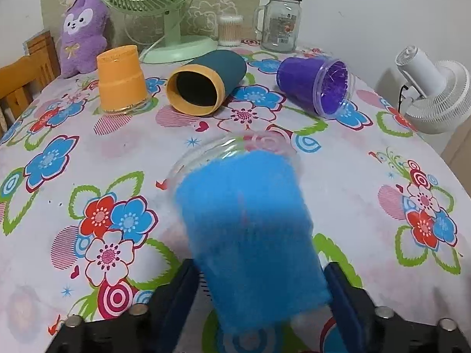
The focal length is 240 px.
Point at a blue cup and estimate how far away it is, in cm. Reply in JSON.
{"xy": [252, 236], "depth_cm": 9.1}
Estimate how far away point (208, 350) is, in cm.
10.9
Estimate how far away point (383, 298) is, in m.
0.132
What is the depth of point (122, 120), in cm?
23.9
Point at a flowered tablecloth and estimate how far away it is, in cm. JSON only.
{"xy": [63, 225], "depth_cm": 14.6}
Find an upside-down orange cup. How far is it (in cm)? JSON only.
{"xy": [119, 79], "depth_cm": 21.5}
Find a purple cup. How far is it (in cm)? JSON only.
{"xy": [314, 85], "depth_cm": 22.5}
